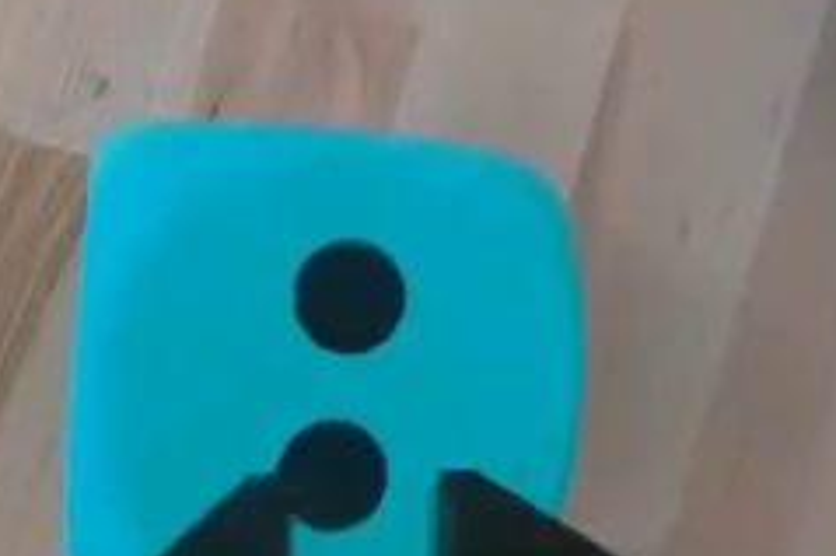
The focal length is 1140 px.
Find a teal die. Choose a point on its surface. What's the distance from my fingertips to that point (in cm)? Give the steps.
Where the fingertips would meet: at (370, 512), depth ≈ 11.0 cm
Teal die: at (330, 291), depth ≈ 16.8 cm
Ahead = object depth - fingertip depth = 16.8 - 11.0 = 5.8 cm
Right of the fingertips ≈ 0.0 cm
Down from the fingertips ≈ -2.2 cm
Distance = √(ahead² + right² + down²) = √(5.8² + 0.0² + (-2.2)²) = 6.2 cm
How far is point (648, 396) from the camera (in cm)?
25.9
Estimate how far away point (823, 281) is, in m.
0.26
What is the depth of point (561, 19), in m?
0.25
